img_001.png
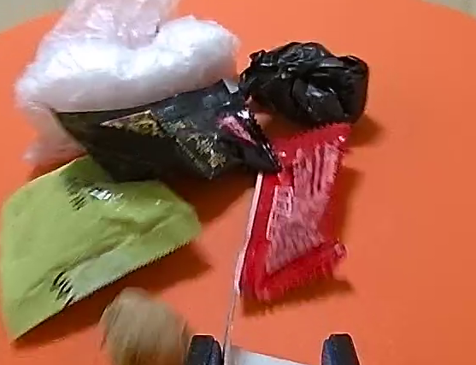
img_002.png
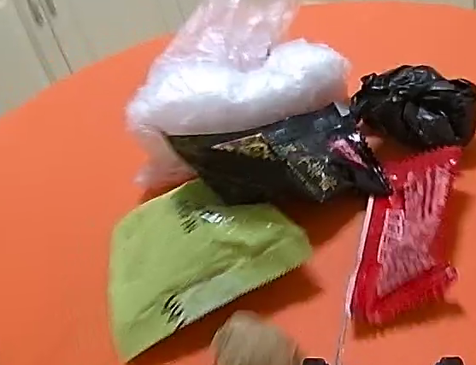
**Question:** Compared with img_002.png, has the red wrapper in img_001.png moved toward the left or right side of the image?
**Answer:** left

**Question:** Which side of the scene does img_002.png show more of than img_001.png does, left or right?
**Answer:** left

